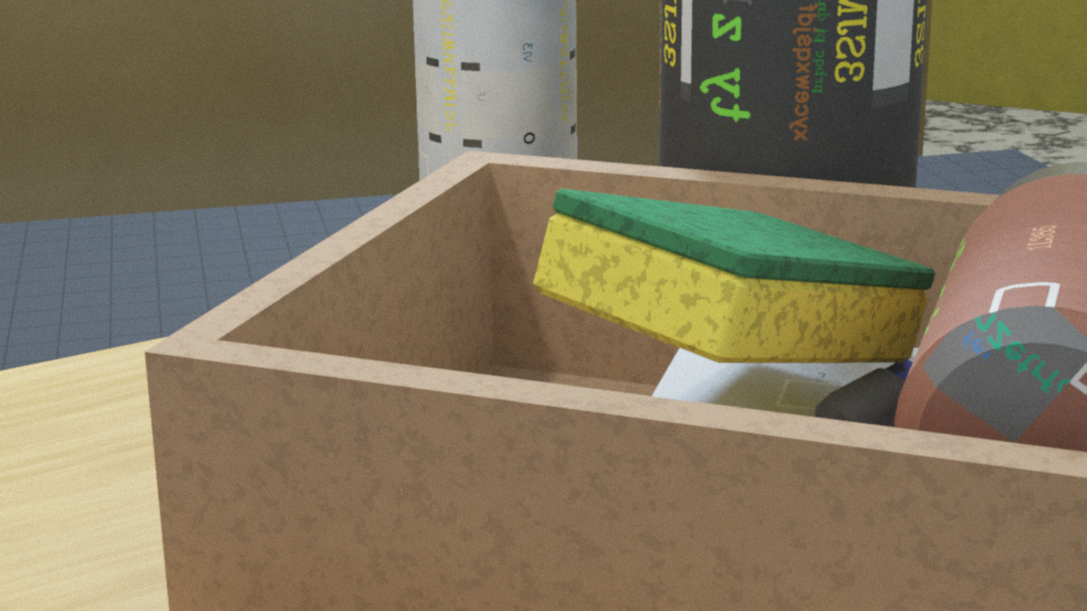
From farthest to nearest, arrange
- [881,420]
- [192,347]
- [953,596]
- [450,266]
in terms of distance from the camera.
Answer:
[450,266]
[881,420]
[192,347]
[953,596]

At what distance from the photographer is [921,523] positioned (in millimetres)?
364

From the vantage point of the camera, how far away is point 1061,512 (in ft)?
1.156

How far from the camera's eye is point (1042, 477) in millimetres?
351

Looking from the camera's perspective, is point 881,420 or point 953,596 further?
point 881,420

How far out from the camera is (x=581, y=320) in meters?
0.588

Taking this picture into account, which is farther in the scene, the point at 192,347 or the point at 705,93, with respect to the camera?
the point at 705,93

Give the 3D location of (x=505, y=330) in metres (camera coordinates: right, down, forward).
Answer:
(-0.013, 0.009, 0.600)

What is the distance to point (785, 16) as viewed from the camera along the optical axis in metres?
0.546

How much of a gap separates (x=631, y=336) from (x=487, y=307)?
5.0cm

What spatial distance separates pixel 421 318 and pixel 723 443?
18.7 centimetres

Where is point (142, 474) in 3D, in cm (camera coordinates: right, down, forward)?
(-12.1, 5.1, 53.2)

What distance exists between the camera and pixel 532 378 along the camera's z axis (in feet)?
1.947

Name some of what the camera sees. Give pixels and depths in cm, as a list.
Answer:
- sponge (731, 282): 40.5 cm

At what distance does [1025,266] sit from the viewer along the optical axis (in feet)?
1.306

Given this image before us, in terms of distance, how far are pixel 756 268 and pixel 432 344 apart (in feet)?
0.564

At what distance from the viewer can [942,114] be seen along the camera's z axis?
12.374 feet

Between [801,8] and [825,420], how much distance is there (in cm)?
20.6
